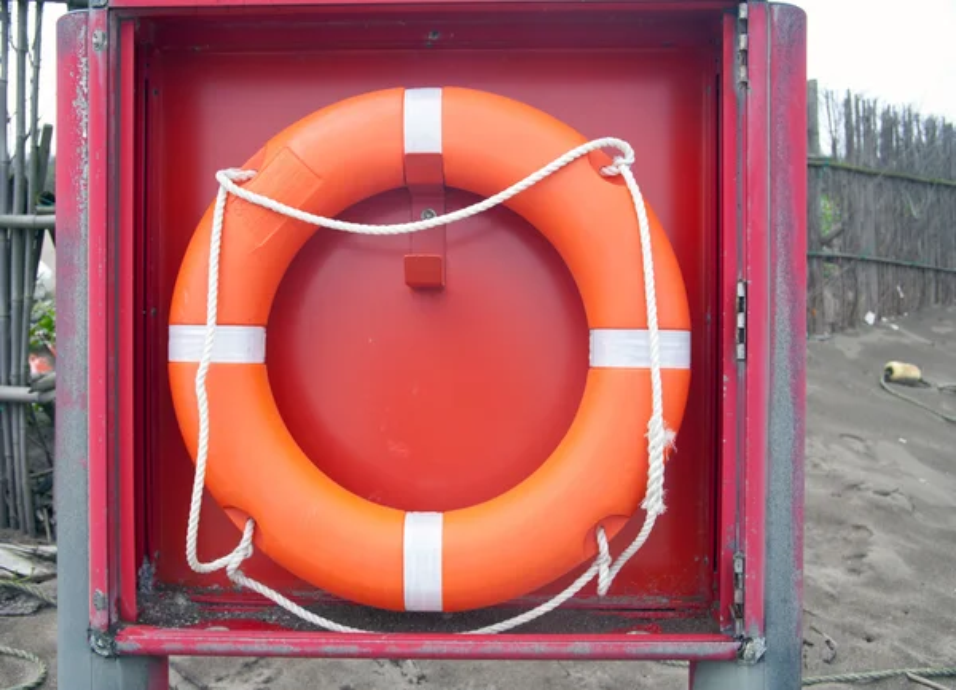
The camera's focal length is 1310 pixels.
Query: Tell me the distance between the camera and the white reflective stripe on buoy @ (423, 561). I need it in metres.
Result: 1.78
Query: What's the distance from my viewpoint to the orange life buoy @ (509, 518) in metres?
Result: 1.79
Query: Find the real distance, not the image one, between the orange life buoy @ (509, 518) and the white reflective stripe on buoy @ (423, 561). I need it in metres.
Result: 0.13
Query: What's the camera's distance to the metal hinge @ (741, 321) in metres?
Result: 1.72
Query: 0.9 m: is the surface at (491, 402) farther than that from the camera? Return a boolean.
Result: true
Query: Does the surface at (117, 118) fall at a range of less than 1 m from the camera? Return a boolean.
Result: false
